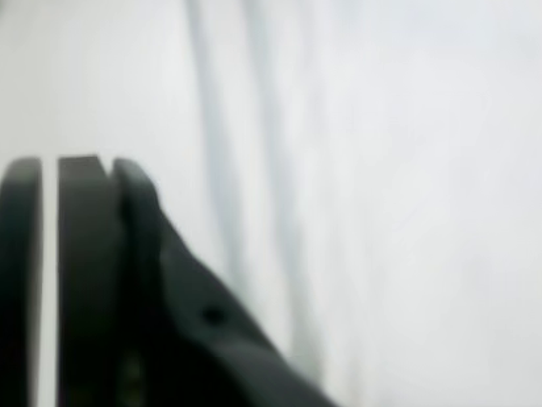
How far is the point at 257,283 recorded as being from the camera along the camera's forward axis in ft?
0.54

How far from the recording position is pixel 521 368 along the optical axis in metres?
0.23

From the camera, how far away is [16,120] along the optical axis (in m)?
0.13

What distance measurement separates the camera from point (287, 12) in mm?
174

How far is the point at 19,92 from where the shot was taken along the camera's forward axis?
0.13 m

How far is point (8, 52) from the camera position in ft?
0.43
